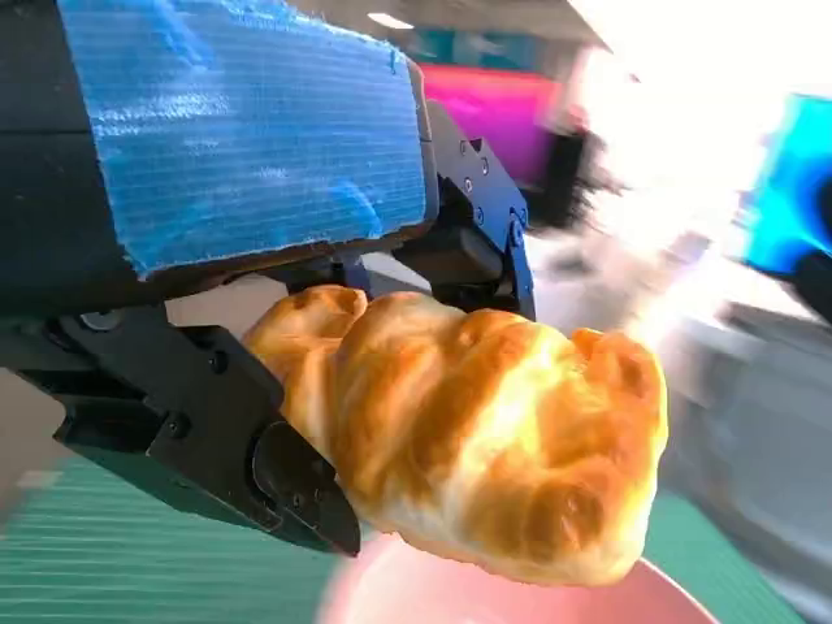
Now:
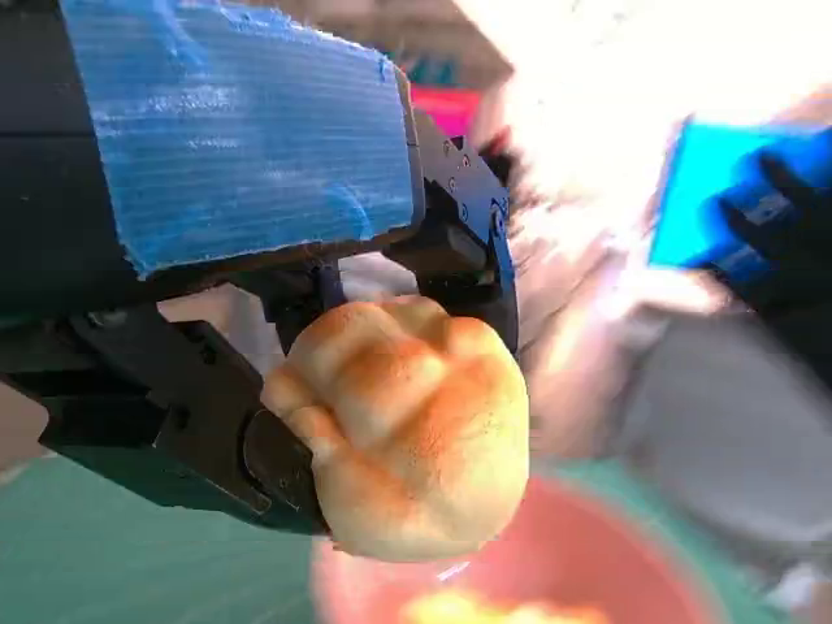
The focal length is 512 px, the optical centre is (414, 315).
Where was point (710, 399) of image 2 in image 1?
[809, 425]
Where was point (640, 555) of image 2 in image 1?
out of view
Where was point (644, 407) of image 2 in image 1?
[728, 427]
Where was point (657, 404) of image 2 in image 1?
[743, 426]
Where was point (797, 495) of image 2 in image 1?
out of view
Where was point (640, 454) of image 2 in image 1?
[720, 478]
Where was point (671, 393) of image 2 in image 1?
[761, 414]
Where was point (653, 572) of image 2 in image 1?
out of view
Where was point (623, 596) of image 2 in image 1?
out of view
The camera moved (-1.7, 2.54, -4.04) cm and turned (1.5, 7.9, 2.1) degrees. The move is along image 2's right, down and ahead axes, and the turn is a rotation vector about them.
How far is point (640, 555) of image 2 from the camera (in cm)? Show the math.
Match in image 1: out of view, so can't triangulate
Estimated depth: about 29.0 cm
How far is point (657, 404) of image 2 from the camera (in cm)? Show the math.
Match in image 1: (743, 426)
Lens distortion: small
Without the rotation = (743, 426) rotated by (-1.5, -7.9, -2.1) degrees = (656, 421)
Parallax in y = 421 - 404 = 17 px
Pixels from centre = 421 - 315 = 106 px
Depth = (focal length * move down - pixels from centre * move ahead) / parallax = (512 * 2.54 - 106 * (-4.04)) / 17 = (1300.48 - (-428.24)) / 17 = 1728.72 / 17 = 101.7 cm
